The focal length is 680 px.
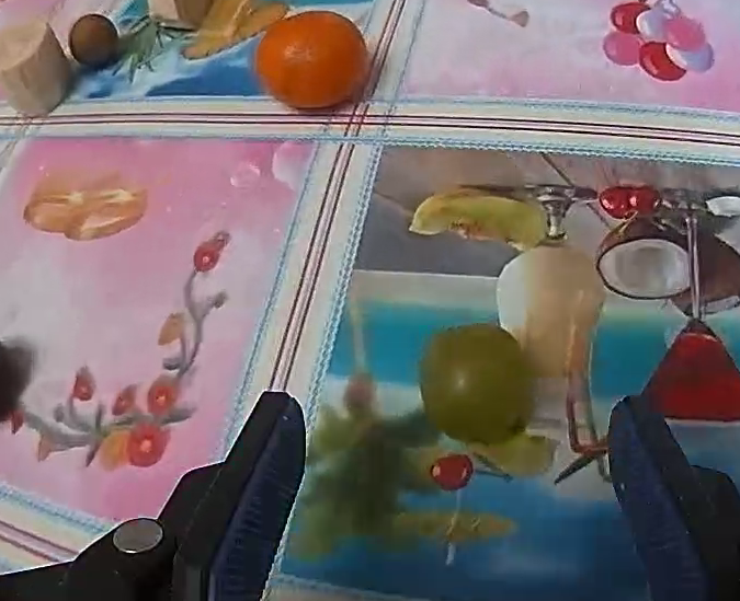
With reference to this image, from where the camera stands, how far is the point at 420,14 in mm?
234

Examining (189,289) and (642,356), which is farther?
(189,289)

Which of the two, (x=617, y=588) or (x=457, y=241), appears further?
(x=457, y=241)

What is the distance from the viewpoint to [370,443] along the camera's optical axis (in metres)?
0.155

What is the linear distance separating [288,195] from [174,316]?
0.049 m

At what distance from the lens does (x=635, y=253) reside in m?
0.166

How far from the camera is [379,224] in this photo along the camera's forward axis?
186mm

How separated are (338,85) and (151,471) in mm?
124

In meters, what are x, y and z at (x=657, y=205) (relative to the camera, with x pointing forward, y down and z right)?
(0.172, -0.025, 0.079)

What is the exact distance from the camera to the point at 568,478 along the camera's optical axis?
0.463ft

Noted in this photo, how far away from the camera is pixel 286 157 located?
0.677 ft

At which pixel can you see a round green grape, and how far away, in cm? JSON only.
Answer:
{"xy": [477, 383], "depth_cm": 13.8}

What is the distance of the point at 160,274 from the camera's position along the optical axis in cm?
19.2

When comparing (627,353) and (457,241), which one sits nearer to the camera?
(627,353)

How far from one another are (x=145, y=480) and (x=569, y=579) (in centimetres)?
10.3

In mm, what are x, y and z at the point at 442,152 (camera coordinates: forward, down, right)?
(196, -44, 21)

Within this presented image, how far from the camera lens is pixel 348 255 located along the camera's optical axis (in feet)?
0.602

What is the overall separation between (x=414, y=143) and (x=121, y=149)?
10.6 centimetres
